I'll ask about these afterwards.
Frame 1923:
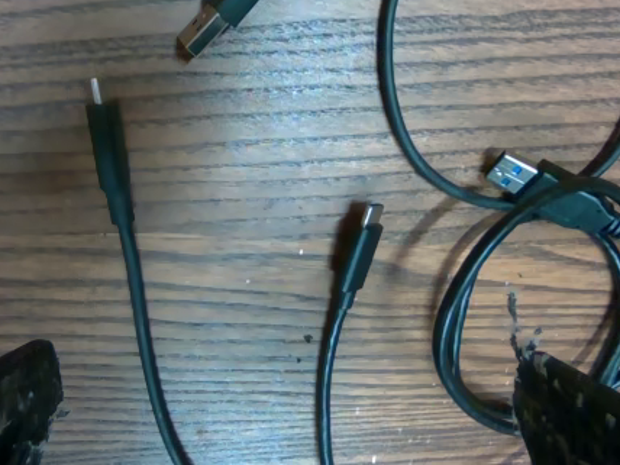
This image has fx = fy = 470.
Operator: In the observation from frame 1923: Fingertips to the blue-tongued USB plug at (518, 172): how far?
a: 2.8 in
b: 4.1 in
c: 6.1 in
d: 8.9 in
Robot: b
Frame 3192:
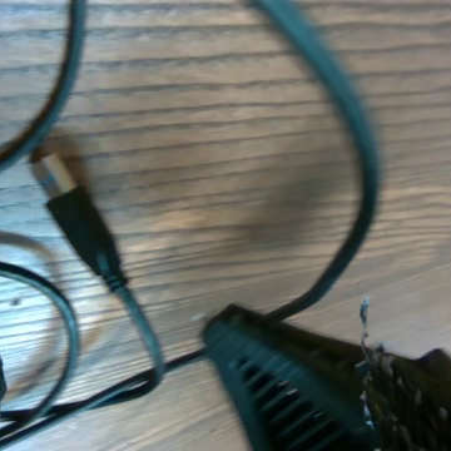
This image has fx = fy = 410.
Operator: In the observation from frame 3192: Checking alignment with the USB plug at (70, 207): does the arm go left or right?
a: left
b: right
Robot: a
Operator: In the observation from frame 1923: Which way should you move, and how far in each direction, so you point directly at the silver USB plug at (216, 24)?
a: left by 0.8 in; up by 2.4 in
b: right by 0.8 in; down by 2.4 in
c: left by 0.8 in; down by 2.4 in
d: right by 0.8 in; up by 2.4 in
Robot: a
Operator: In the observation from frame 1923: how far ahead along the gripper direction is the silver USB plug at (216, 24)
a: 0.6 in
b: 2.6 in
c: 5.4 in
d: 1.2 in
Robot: b
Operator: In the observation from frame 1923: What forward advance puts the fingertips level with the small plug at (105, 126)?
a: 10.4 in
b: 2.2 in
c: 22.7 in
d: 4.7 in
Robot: b
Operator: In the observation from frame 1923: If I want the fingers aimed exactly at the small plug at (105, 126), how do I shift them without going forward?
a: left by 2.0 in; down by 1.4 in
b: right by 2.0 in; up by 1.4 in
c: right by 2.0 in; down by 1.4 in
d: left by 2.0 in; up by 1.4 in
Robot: d
